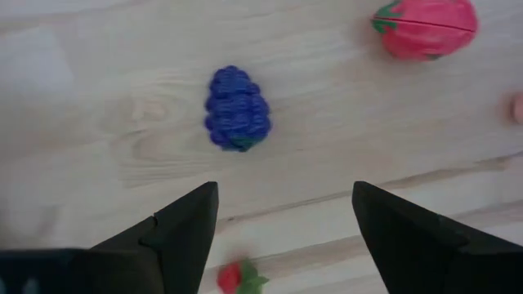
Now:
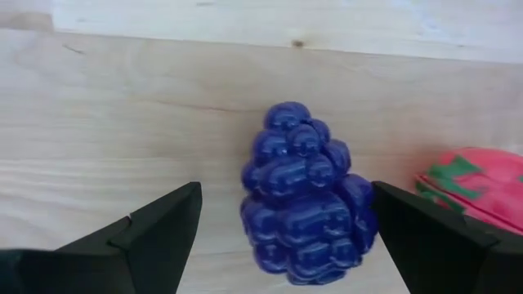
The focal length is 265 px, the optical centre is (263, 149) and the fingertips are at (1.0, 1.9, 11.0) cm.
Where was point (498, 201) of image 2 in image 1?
[415, 11]
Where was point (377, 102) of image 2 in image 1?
out of view
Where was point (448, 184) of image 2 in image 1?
[386, 13]
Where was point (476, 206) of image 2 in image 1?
[403, 19]
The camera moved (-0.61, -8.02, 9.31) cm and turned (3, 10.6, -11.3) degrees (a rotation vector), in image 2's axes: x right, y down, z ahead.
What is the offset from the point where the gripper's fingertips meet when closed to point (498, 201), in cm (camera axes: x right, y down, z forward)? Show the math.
Same point in image 1: (415, 11)
Lens distortion: small
Without the rotation = (415, 11) rotated by (-3, -10.6, 11.3) degrees = (373, 63)
Parallax in y = 63 - 201 = -138 px
Pixels from centre = 63 - 149 = -86 px
Depth = (focal length * move down - pixels from centre * move ahead) / parallax = (265 * (-8.02) - (-86) * 9.31) / (-138) = (-2125.3 - (-800.66)) / (-138) = -1324.64 / (-138) = 9.6 cm
Right of the camera = (x - centre x) * depth / focal length = (498 - 263) * 9.6 / 265 = 8.5 cm
Down from the camera = (y - centre y) * depth / focal length = (201 - 149) * 9.6 / 265 = 1.9 cm
From the fingertips = (right, down, depth) - fingertips = (8.5, 1.9, 9.6) - (1.0, 1.9, 11.0) = (7.5, 0.0, -1.4) cm
Between the fingers? no
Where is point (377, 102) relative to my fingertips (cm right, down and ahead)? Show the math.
Same point in image 1: out of view, so can't triangulate
Estimated depth ≈ 12.4 cm
Right of the camera = (x - centre x) * depth / focal length = (377 - 263) * 12.4 / 265 = 5.3 cm
Down from the camera = (y - centre y) * depth / focal length = (102 - 149) * 12.4 / 265 = -2.2 cm
From the fingertips = (right, down, depth) - fingertips = (5.3, -2.2, 12.4) - (1.0, 1.9, 11.0) = (4.3, -4.1, 1.4) cm
Between the fingers? no
